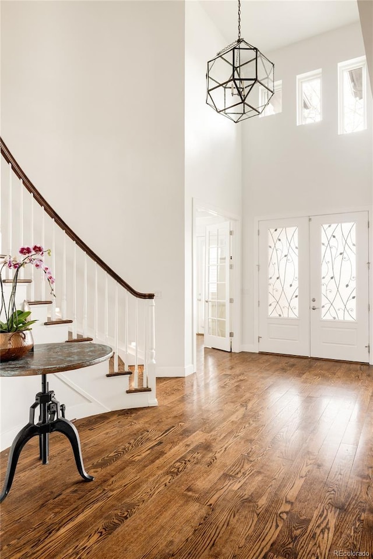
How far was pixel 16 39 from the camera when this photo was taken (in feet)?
17.3

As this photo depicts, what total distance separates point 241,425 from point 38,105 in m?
5.05

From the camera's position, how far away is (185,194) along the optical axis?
4.87 meters

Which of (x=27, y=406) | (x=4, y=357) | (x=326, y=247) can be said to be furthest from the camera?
(x=326, y=247)

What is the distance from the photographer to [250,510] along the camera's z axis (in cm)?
201

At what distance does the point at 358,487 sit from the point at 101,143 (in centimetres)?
482

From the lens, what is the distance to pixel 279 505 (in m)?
2.06

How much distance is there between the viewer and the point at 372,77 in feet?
8.20

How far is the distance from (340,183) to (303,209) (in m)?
0.67

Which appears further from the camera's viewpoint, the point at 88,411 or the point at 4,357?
the point at 88,411

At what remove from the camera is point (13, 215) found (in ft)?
16.3

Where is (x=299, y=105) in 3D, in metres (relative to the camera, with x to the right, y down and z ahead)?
(1.95, -3.03, 6.18)

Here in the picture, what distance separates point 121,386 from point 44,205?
6.23 ft

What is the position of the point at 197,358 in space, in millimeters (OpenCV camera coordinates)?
(179, 1323, 5926)

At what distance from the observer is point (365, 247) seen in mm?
5539

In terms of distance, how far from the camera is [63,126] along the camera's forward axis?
16.7 feet

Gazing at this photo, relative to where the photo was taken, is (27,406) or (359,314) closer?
(27,406)

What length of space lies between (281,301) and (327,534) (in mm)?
4618

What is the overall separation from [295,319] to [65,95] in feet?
16.4

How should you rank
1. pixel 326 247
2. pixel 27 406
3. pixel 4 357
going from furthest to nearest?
pixel 326 247 → pixel 27 406 → pixel 4 357

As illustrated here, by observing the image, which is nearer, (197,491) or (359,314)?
(197,491)

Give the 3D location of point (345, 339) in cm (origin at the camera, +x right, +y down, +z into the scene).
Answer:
(254, 96, 568)

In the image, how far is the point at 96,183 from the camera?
5016mm
